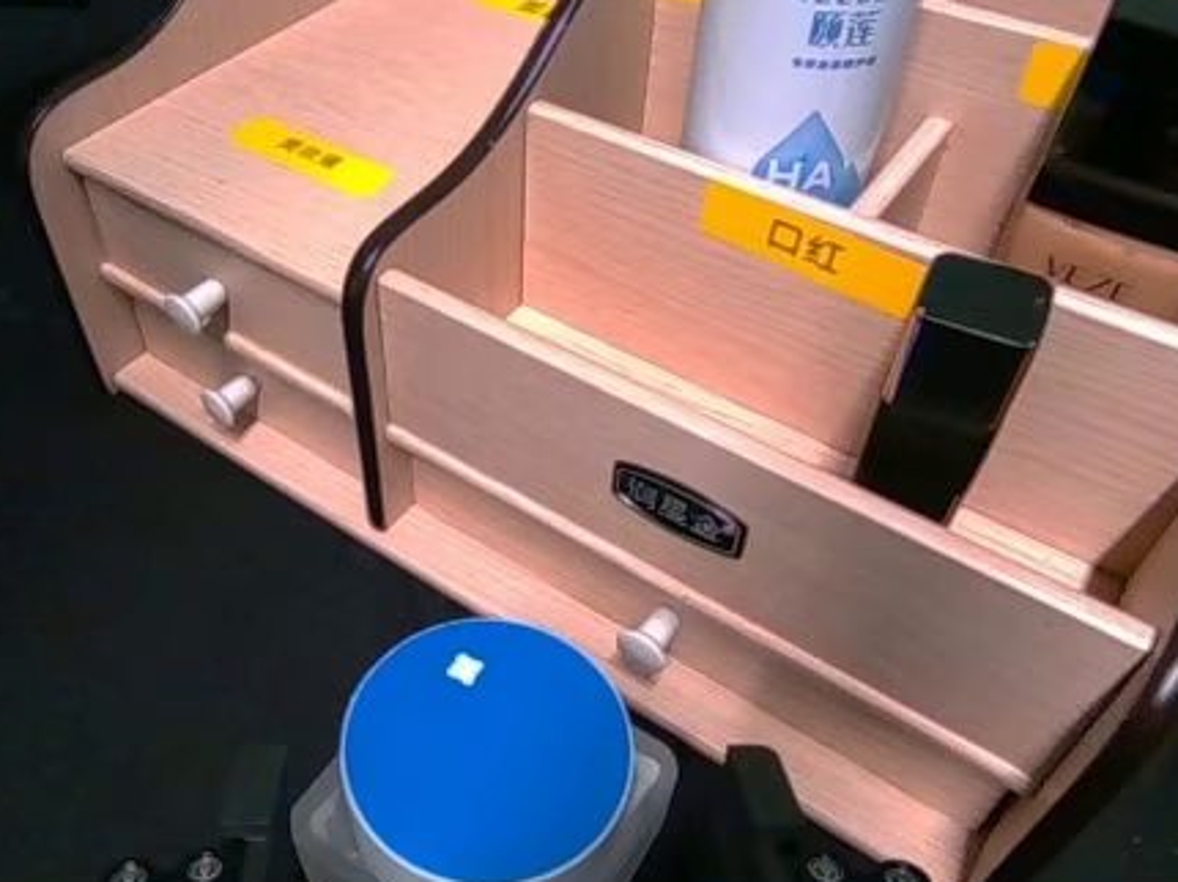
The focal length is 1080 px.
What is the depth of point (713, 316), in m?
0.25
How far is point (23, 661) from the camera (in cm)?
27.3
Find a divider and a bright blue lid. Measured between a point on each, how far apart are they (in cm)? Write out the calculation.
Divider: pixel (1130, 398), depth ≈ 20.1 cm
Bright blue lid: pixel (483, 732), depth ≈ 19.7 cm
Gap across the image ≈ 13.6 cm
Depth gap = 20.1 − 19.7 = 0.4 cm
Straight-line distance = √(gap across the image² + depth gap²) = √(13.6² + 0.4²) = 13.6 cm
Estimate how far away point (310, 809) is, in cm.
20.7
